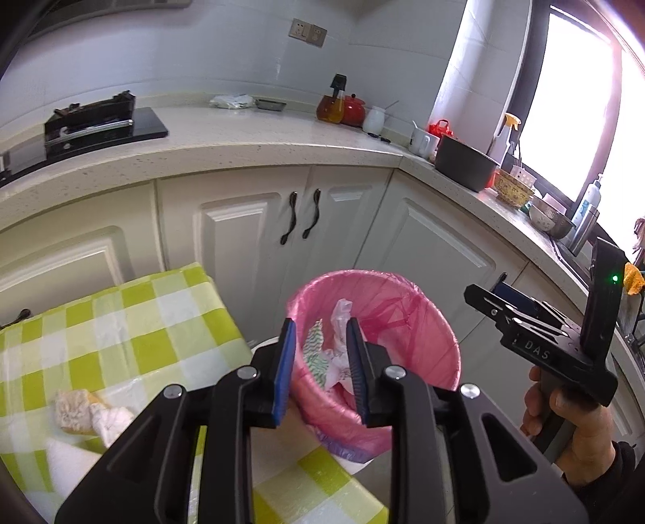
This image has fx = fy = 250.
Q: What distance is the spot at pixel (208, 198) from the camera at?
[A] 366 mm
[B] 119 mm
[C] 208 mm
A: [A] 366 mm
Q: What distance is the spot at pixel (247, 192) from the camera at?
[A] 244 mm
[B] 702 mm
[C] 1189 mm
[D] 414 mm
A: [D] 414 mm
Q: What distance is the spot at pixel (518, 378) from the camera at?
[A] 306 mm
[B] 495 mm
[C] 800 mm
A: [B] 495 mm
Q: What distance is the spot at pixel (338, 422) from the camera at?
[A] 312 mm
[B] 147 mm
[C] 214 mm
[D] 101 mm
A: [C] 214 mm
